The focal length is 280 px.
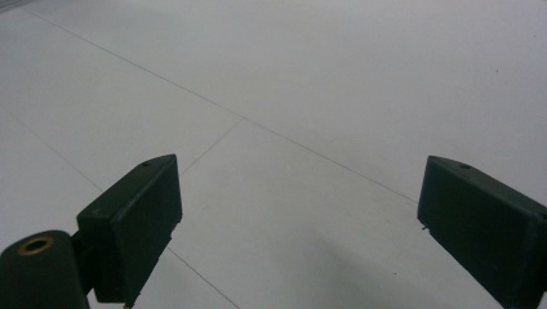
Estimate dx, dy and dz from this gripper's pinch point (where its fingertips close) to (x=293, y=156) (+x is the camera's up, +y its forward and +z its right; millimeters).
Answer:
(5, 59, 4)

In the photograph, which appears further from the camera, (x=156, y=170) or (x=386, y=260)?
(x=386, y=260)

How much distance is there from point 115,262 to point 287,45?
22.9 centimetres

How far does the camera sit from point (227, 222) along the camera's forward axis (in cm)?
14.6

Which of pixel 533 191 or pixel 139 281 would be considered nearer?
pixel 139 281

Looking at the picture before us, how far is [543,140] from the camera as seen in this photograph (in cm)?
17.3

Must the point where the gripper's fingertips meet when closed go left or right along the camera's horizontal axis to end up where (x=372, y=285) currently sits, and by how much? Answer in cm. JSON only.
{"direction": "right", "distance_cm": 3.5}

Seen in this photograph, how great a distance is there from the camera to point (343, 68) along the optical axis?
226 mm

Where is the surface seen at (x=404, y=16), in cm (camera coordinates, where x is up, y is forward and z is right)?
(13.9, 27.9, 13.2)

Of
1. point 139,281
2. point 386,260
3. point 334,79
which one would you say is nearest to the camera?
point 139,281

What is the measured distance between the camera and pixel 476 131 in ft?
0.588

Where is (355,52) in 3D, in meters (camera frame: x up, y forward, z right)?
(0.088, 0.241, 0.071)

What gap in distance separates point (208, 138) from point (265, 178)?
1.96 inches

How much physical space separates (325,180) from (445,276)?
2.81 inches

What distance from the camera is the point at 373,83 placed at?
0.700 ft

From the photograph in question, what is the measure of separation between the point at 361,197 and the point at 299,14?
0.215 metres

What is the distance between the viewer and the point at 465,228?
69 mm

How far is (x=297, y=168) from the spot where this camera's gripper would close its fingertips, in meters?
0.054

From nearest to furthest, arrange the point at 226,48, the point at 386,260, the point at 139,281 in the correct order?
1. the point at 139,281
2. the point at 386,260
3. the point at 226,48

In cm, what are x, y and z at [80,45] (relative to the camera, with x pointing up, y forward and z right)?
(10.2, 26.2, -18.1)

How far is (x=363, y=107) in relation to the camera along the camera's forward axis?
0.646 feet

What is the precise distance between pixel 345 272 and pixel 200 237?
72mm

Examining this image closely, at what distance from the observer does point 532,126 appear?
181 mm

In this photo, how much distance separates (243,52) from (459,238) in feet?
0.724

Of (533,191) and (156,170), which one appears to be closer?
(156,170)

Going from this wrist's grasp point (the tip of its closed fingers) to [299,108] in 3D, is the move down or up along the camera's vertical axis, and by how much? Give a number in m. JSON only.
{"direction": "up", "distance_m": 0.039}

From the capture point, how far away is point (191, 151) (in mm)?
177
